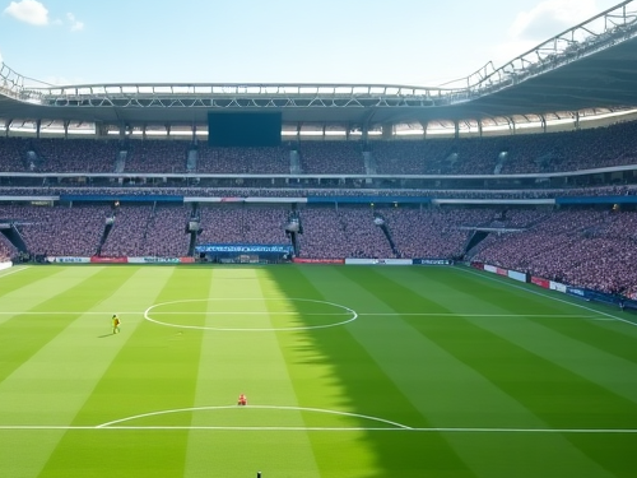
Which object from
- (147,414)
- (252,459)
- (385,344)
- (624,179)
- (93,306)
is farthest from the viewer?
(624,179)

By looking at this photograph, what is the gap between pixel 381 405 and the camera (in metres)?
28.2

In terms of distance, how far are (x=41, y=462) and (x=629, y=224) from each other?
194 feet

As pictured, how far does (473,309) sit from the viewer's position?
169ft

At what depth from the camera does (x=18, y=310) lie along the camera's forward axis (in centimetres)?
4741

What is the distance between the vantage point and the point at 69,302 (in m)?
51.2

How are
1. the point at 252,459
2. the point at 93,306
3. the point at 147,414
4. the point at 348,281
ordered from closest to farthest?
the point at 252,459 < the point at 147,414 < the point at 93,306 < the point at 348,281

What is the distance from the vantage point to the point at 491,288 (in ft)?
206

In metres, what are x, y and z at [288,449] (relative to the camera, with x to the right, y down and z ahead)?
(-0.86, 6.01, 23.15)

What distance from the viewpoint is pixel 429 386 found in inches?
1232

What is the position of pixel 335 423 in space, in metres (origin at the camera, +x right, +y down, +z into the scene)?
(0.51, 5.86, 25.91)

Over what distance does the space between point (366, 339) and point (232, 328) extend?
723 centimetres

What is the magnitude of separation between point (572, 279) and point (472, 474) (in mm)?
43006

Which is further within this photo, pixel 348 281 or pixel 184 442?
pixel 348 281

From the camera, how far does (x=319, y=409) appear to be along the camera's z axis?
27483 millimetres

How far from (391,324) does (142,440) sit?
23.8 m

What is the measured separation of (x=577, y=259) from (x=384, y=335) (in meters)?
30.0

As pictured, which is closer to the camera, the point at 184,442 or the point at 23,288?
the point at 184,442

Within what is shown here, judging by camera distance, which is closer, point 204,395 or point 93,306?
point 204,395

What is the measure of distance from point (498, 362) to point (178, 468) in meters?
18.6

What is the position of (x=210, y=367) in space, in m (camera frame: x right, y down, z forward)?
(-4.47, 5.33, 33.52)

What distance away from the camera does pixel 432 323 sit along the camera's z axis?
46241 millimetres

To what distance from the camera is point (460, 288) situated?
205 feet
